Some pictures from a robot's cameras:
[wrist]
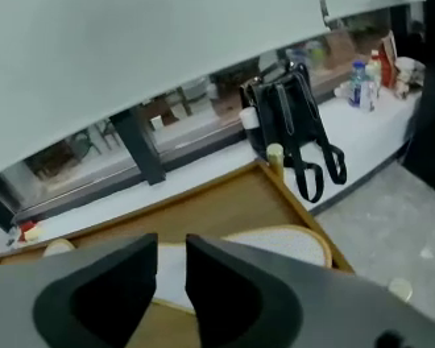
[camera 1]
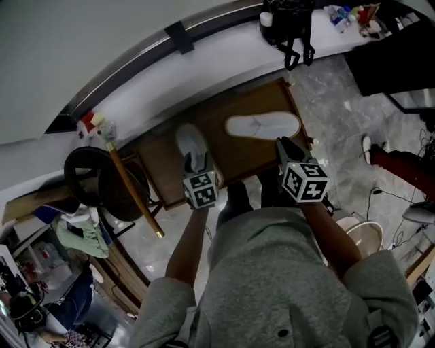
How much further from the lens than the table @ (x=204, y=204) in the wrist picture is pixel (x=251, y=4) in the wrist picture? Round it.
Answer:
16 cm.
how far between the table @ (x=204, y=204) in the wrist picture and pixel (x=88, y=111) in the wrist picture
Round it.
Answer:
48 cm.
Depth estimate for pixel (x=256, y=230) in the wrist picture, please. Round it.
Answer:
28 cm.
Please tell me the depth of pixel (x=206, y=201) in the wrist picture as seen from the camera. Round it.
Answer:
34 cm.
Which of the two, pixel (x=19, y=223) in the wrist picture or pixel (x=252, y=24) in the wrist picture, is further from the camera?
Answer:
Pixel (x=19, y=223) in the wrist picture.
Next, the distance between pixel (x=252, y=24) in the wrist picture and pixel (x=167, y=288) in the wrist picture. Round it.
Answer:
70 cm.
